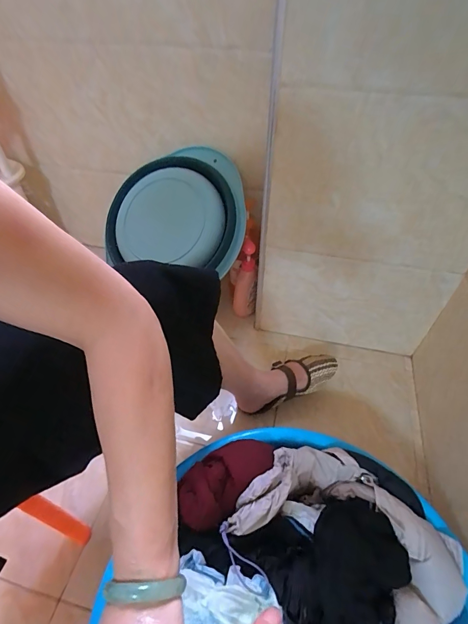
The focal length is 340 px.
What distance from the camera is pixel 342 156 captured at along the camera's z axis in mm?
573

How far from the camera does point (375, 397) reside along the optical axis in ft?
2.63

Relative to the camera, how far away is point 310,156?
1.892 feet

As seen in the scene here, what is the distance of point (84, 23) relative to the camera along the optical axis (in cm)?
67.6

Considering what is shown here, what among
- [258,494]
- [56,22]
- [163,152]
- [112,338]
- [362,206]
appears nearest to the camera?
[112,338]

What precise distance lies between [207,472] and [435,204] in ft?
1.89

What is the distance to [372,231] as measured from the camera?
641 millimetres

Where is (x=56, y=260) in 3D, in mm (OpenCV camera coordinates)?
(-123, -36, 232)

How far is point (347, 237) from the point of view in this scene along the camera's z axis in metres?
0.67

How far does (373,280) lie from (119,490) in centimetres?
62.9

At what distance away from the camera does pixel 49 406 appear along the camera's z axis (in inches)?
16.38

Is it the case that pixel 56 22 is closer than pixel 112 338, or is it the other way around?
pixel 112 338

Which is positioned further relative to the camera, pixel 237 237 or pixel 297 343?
pixel 297 343

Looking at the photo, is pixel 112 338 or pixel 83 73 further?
pixel 83 73

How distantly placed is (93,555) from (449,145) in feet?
2.98

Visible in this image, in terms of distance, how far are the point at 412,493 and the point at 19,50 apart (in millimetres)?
1162

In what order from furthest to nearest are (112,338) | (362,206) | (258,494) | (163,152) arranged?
1. (163,152)
2. (362,206)
3. (258,494)
4. (112,338)

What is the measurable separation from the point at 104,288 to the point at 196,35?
0.64 m

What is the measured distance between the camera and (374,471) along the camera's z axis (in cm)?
51.4

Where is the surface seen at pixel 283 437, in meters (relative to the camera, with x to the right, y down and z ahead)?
(0.082, 0.209, 0.560)

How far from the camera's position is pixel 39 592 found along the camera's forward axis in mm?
556

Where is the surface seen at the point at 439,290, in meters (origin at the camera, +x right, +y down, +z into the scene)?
(0.437, -0.046, 0.716)

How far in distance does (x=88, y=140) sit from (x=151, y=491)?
0.90 meters
